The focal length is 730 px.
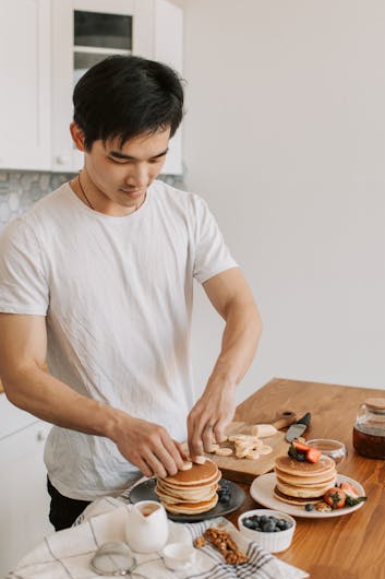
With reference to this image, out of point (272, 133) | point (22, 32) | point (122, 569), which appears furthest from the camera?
point (272, 133)

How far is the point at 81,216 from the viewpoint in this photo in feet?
5.19

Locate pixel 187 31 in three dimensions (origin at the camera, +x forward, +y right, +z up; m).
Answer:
(3.41, -0.03, 1.23)

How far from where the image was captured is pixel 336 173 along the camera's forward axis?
3222 millimetres

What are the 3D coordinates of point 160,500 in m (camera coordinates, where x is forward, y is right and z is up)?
(1.32, -0.06, -0.38)

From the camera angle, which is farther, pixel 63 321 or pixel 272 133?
pixel 272 133

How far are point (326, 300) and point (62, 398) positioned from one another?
2081 mm

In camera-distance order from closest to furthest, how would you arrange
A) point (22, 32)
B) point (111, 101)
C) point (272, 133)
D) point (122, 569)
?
point (122, 569)
point (111, 101)
point (22, 32)
point (272, 133)

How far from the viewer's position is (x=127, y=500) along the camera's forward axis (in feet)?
4.52

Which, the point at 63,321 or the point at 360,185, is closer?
the point at 63,321

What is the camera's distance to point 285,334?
3.39 m

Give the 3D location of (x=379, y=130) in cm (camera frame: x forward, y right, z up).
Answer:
(312, 81, 69)

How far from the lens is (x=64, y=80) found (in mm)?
2958

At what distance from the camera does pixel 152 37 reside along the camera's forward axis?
3171 mm

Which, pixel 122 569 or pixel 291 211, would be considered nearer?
pixel 122 569

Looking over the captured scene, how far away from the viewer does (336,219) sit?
10.6ft

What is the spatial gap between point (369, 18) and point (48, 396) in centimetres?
239

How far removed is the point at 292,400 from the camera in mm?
2039

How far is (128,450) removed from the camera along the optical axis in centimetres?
132

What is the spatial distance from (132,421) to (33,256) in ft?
1.37

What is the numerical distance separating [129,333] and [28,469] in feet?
3.81

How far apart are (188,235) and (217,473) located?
59cm

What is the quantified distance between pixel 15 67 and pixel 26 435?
135cm
